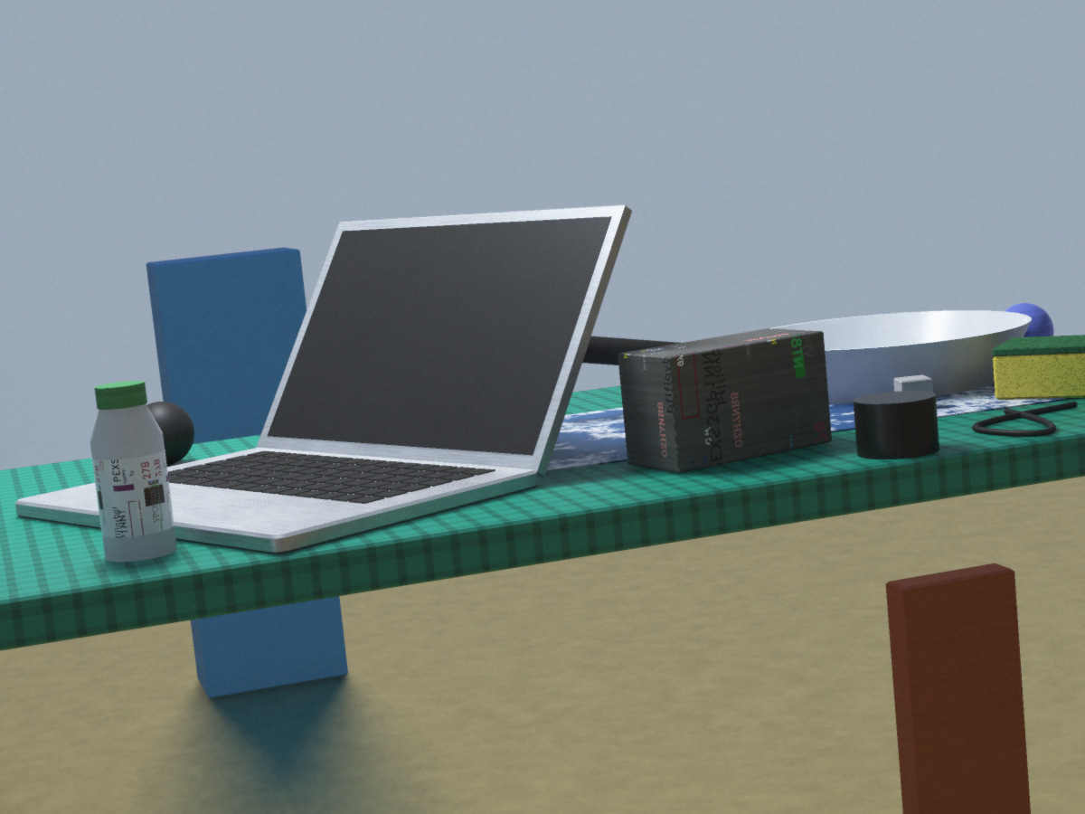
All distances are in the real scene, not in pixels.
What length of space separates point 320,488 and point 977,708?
70.62 inches

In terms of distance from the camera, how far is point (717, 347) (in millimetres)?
1309

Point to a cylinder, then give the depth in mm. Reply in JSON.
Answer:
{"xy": [896, 425], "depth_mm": 1271}

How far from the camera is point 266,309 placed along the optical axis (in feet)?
14.286

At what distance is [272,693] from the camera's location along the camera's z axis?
4404 mm

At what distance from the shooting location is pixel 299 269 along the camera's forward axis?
4367 mm

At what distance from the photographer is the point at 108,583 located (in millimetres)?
1127

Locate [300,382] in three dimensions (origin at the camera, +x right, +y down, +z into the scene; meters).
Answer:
(-0.186, -0.019, 1.522)

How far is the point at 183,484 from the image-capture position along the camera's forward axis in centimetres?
138.2

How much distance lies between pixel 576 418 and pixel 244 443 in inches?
11.06

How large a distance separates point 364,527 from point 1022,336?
24.28 inches

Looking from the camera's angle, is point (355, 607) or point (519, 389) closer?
point (519, 389)

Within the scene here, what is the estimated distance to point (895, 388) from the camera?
1.471 metres

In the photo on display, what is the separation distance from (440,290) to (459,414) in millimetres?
118

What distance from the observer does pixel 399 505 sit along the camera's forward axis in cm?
121.9

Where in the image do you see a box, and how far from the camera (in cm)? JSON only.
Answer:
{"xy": [724, 399], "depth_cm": 130.7}

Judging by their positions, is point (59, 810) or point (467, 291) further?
point (59, 810)

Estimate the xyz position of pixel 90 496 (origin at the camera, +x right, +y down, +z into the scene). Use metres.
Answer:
(-0.312, 0.062, 1.367)

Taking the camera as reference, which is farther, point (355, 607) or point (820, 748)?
point (355, 607)
